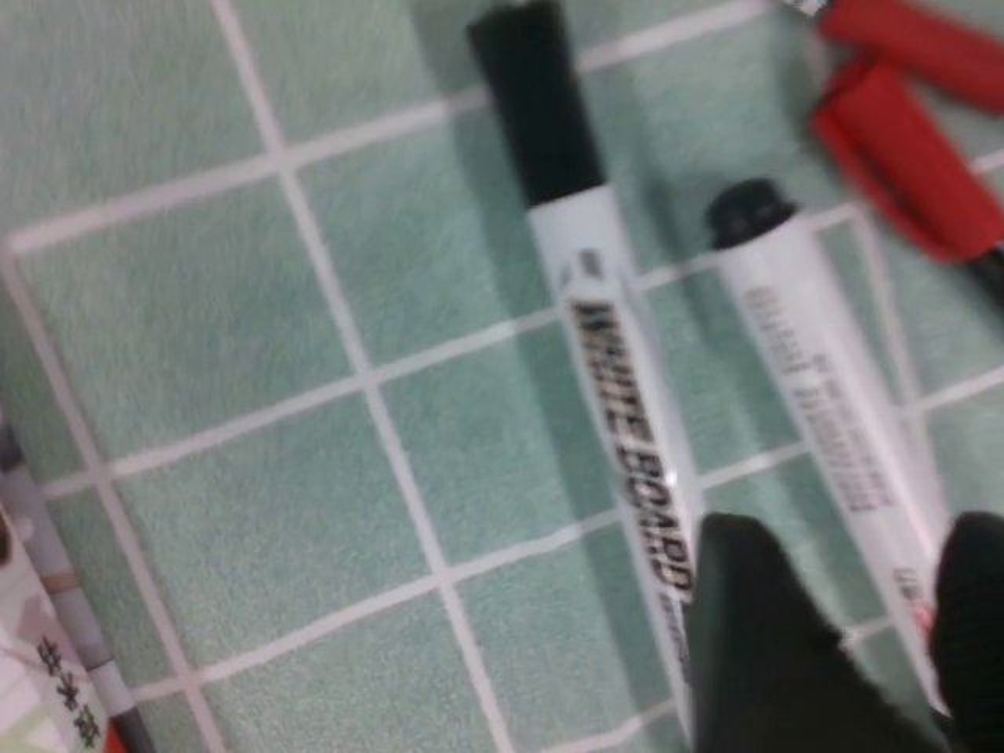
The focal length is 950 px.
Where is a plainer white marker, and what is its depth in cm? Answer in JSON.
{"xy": [832, 422], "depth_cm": 16.6}
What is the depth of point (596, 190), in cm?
15.8
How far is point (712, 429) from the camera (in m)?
0.175
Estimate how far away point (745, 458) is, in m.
0.178
